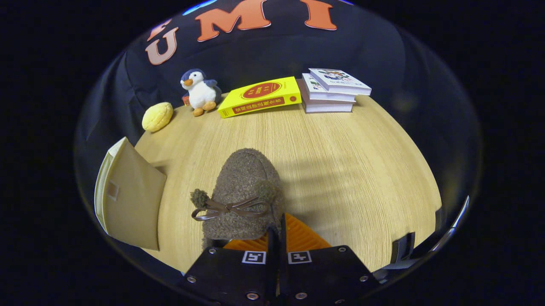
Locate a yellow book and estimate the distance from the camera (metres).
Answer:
(260, 96), 0.371 metres

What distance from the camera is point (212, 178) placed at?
27.6cm

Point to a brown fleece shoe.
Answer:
(242,191)

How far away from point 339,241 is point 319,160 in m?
0.18

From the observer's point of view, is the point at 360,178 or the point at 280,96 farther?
the point at 280,96

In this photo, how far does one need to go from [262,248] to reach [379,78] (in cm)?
87.0

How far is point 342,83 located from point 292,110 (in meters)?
0.18

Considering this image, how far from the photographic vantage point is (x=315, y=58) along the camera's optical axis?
0.45m

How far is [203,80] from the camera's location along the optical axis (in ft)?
1.30

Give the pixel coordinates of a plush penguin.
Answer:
[199,92]

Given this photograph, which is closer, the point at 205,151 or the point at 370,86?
the point at 205,151

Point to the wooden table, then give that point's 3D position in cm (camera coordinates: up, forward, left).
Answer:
(349, 170), at (-2.7, 25.4, -14.6)

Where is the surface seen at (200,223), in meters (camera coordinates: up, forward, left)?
(-0.142, 0.208, 0.145)

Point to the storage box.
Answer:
(128, 195)

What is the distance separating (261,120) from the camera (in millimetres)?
380

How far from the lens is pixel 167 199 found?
0.800ft

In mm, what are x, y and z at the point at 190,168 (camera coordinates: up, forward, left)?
(-28, 298, 213)

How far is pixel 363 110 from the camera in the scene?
14.83 inches

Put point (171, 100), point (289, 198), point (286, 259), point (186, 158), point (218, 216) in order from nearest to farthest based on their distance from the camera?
point (286, 259) < point (218, 216) < point (289, 198) < point (186, 158) < point (171, 100)

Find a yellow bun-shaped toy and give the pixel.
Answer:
[158,116]

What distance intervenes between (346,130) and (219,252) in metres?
0.37

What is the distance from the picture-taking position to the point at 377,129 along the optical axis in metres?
0.32

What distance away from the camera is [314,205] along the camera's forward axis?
8.54 inches
